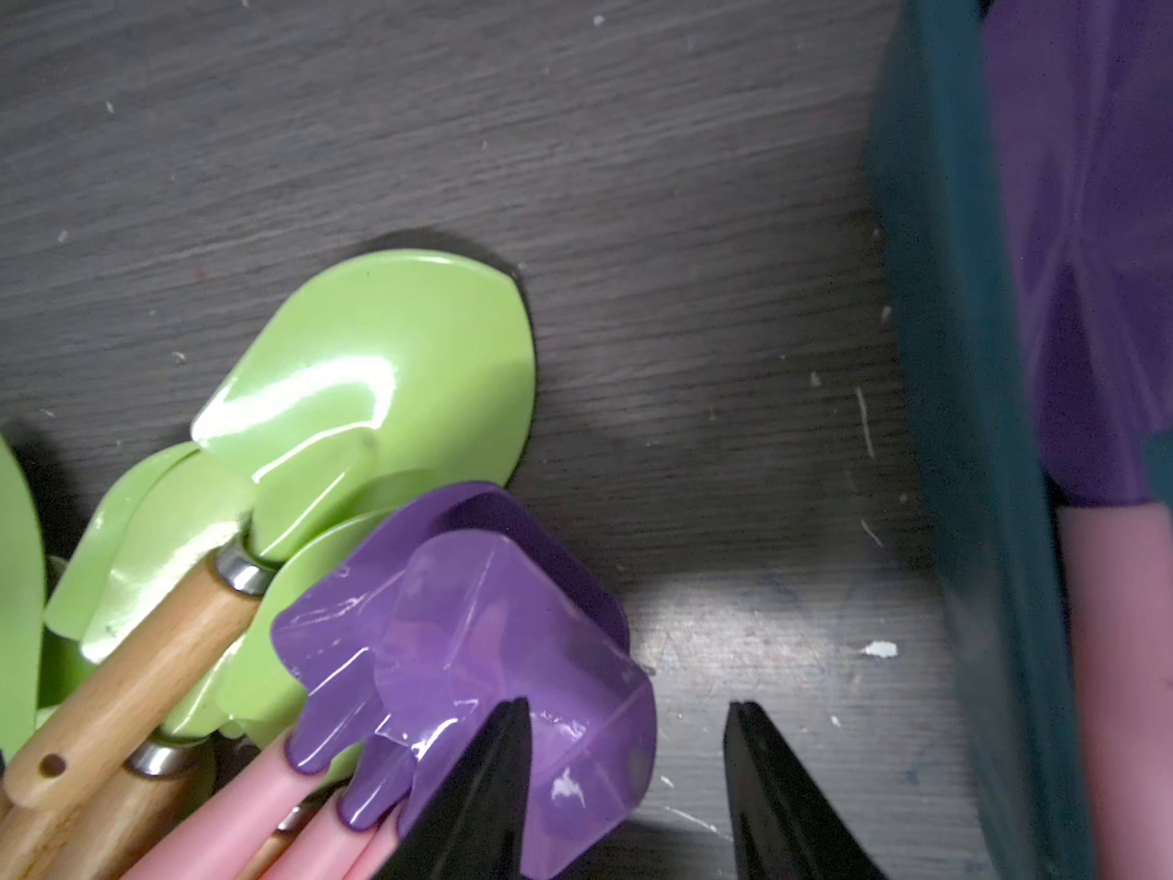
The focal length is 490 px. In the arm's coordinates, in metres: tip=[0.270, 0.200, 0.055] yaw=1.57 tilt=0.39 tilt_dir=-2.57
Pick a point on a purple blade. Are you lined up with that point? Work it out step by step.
Purple blade: pixel (490, 609)
Spot straight below the gripper: (644, 710)
Gap right in the picture: about -0.032 m
Gap up in the picture: about 0.017 m
Picture right, in the arm's axes = (cos(yaw), sin(yaw)) = (cos(1.57), sin(1.57)) = (0.001, 1.000)
Picture up, in the arm's axes = (-sin(yaw), cos(yaw)) = (-1.000, 0.001)
Move = gap right * picture right + gap up * picture up = -0.032 * (0.001, 1.000) + 0.017 * (-1.000, 0.001) = (-0.017, -0.032) m
Target = tip + move = (0.270, 0.200) + (-0.017, -0.032) = (0.253, 0.168) m
Distance to move = sqrt((-0.017)^2 + (-0.032)^2) = 0.036 m
Lined up (within 0.02 m)? 0.036 >= 0.02, so no
